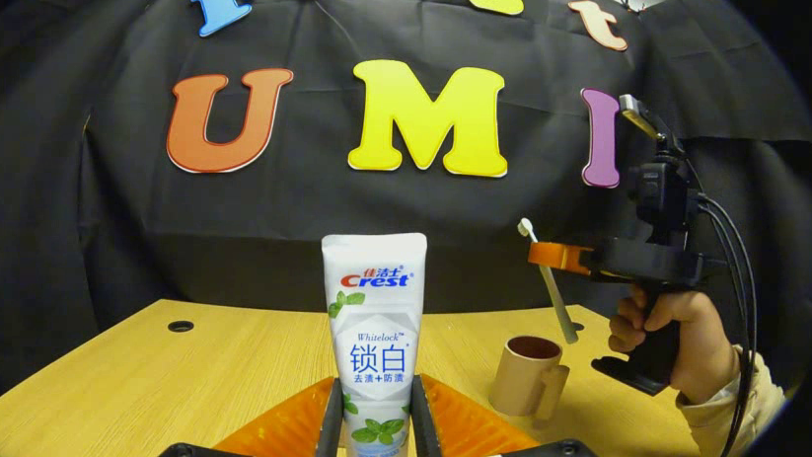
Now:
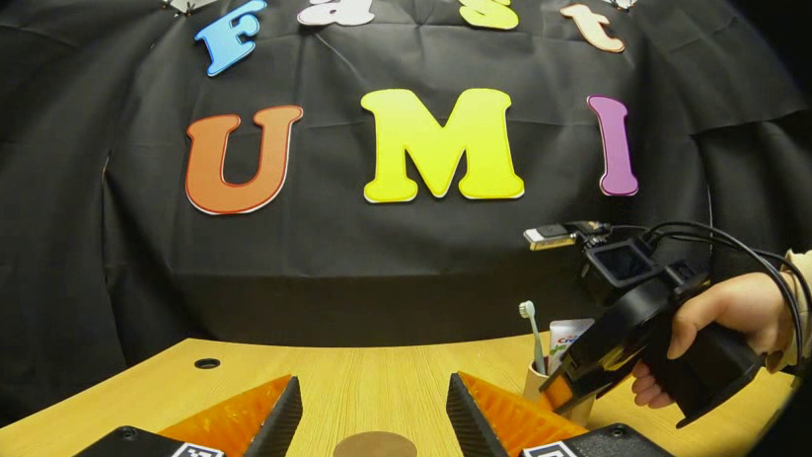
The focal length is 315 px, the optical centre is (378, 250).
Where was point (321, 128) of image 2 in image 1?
[310, 93]
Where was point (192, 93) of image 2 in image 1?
[182, 52]
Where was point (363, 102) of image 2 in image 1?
[356, 70]
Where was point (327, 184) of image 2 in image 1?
[311, 148]
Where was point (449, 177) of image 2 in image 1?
[434, 150]
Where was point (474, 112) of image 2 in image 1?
[466, 90]
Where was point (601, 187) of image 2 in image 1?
[583, 176]
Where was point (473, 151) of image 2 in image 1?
[460, 128]
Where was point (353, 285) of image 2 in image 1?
hidden
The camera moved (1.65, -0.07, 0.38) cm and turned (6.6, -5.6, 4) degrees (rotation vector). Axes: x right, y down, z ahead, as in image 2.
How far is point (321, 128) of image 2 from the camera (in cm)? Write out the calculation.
Match in image 1: (310, 93)
Lens distortion: too large to triangulate
Depth ≈ 63.4 cm
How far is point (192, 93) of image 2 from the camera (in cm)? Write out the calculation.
Match in image 1: (182, 52)
Lens distortion: too large to triangulate
Depth ≈ 61.0 cm
